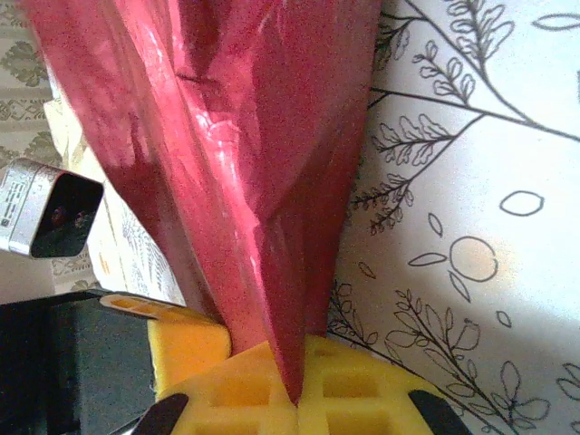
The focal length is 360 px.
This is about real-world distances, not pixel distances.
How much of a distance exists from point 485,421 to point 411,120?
0.063 meters

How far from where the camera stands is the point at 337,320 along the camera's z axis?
103 mm

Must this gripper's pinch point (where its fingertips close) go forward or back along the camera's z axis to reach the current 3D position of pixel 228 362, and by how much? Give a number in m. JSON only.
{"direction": "back", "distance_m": 0.018}

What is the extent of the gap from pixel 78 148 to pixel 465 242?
0.360 metres

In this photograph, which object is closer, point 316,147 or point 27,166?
point 316,147

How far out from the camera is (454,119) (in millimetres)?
63

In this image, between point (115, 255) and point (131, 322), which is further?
point (115, 255)

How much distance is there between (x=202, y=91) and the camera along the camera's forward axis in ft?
0.194

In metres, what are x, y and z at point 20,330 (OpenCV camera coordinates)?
(-0.110, 0.046, 0.141)

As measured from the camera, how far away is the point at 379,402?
60 mm

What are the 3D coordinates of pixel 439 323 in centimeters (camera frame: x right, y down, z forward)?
(3.1, 2.3, 7.5)

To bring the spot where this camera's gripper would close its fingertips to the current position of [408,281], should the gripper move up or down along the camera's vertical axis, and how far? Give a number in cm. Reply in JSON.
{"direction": "up", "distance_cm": 2.1}

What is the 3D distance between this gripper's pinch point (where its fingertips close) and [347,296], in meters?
0.020

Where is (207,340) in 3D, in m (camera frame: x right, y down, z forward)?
(-0.039, 0.057, 0.164)

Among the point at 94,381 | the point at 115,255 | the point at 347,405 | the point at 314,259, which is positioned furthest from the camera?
the point at 115,255

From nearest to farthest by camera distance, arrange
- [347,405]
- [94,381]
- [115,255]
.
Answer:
[347,405] → [94,381] → [115,255]

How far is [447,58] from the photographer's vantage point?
0.061 metres

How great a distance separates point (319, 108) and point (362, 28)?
1.7 cm

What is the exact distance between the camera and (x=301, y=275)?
0.236ft

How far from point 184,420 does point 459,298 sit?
0.179ft

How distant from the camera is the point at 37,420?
0.149 metres

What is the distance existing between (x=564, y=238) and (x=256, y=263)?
4.9cm

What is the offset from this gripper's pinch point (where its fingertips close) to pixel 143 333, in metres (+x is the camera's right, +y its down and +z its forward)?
(-0.065, 0.014, 0.057)

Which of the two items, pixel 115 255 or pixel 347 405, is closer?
pixel 347 405

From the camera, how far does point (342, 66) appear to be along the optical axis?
63mm

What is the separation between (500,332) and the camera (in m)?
0.064

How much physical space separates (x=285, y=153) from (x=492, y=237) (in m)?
0.040
